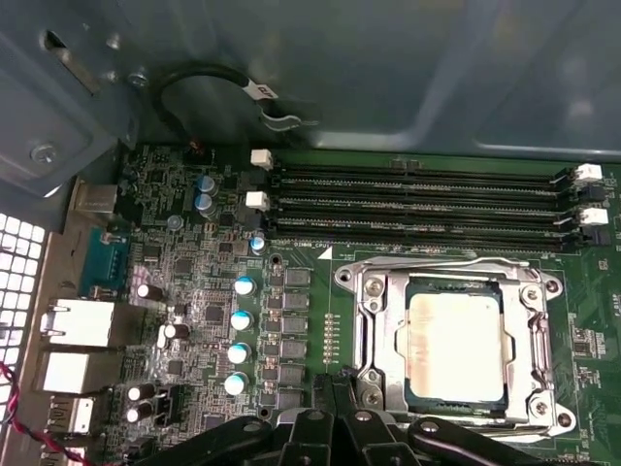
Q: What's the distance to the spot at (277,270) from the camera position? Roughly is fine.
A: roughly 18 centimeters
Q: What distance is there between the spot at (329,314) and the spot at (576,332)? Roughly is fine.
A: roughly 11 centimeters
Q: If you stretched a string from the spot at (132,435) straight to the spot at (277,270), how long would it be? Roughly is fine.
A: roughly 9 centimeters
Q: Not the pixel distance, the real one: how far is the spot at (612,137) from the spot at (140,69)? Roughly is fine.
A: roughly 20 centimeters
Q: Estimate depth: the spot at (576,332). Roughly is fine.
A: roughly 17 centimeters
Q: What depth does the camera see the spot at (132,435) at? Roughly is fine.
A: roughly 16 centimeters
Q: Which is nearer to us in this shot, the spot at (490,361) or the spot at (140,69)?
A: the spot at (140,69)
